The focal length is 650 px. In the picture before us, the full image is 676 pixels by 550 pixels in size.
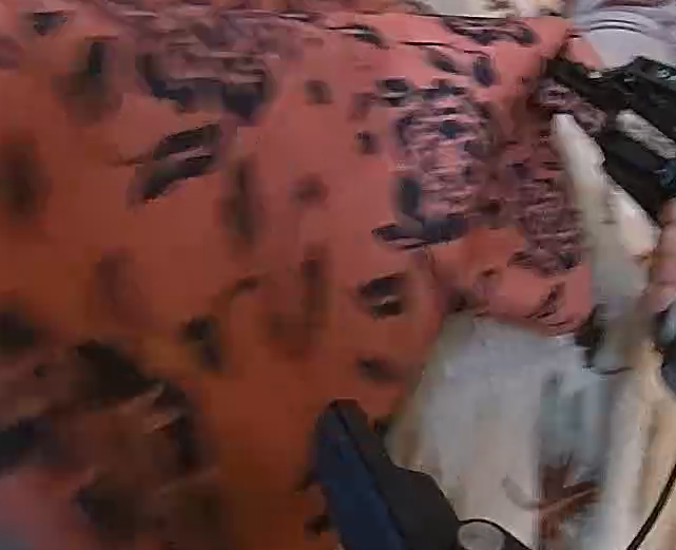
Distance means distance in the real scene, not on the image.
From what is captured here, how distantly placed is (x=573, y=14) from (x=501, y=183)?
2.166 ft

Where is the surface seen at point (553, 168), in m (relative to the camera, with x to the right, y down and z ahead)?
(0.147, -0.067, 0.413)

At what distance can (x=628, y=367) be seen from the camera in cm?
44.5

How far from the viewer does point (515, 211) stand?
13.98 inches

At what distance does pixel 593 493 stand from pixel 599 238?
0.214 m

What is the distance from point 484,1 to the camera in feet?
1.908

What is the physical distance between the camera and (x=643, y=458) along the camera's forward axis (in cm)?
49.2

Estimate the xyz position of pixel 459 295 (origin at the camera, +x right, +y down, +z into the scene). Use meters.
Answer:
(0.059, 0.010, 0.309)

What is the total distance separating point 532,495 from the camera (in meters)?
0.335

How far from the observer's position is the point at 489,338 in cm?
34.5

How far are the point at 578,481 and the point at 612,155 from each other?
0.683 ft

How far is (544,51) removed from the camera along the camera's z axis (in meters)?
0.389

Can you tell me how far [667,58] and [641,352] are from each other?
571 mm

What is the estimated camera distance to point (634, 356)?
1.486 feet

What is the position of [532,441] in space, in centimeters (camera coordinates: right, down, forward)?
(11.4, 9.2, 35.0)

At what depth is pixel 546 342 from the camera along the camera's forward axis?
403 millimetres
